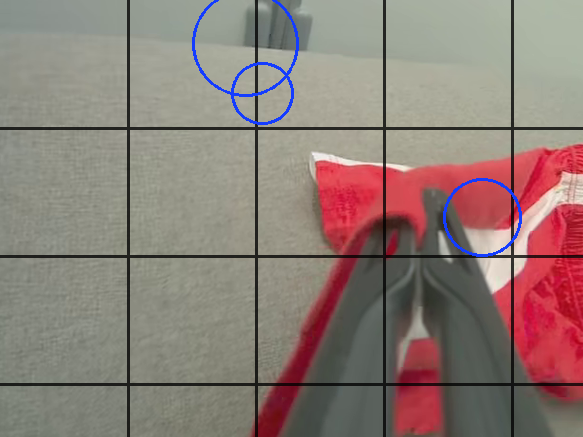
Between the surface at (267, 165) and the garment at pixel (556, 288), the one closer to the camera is the garment at pixel (556, 288).
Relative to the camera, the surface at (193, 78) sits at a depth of 39.0 cm.
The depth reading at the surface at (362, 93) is 42.4 cm.
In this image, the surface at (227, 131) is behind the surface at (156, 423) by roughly 12.4 cm.
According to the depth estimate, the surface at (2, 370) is 23.1 cm from the camera.
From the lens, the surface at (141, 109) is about 35.0 cm away.
